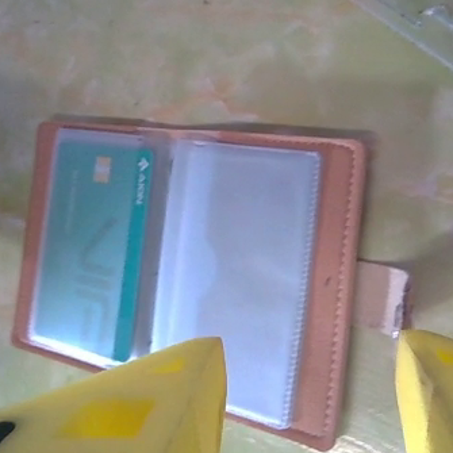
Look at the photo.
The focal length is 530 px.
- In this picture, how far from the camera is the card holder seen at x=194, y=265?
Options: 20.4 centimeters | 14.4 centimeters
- 20.4 centimeters
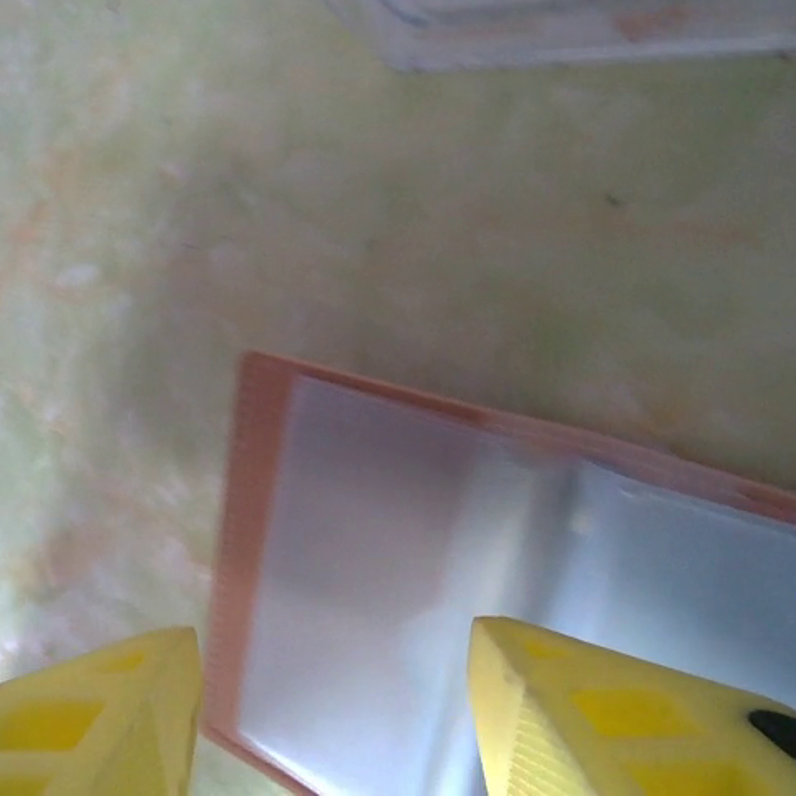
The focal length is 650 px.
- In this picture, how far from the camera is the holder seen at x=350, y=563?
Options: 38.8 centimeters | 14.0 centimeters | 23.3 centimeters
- 14.0 centimeters
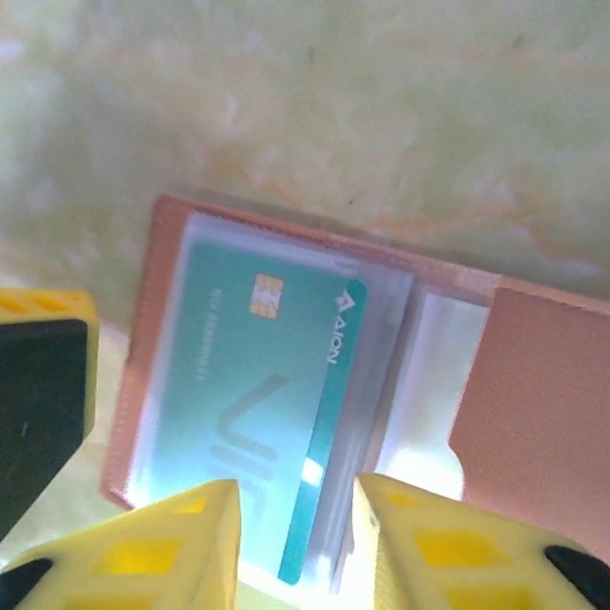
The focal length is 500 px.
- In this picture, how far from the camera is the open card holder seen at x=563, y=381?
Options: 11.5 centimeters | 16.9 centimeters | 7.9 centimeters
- 11.5 centimeters
